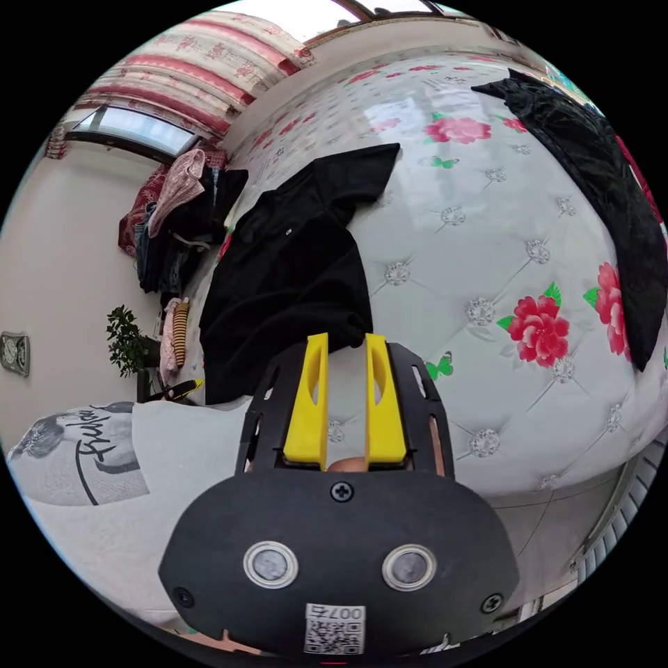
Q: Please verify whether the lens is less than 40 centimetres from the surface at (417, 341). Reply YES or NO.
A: YES.
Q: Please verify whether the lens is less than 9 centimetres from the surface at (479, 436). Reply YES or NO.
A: NO.
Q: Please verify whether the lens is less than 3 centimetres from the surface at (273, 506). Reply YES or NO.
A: NO.
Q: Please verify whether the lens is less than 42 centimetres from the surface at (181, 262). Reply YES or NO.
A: NO.
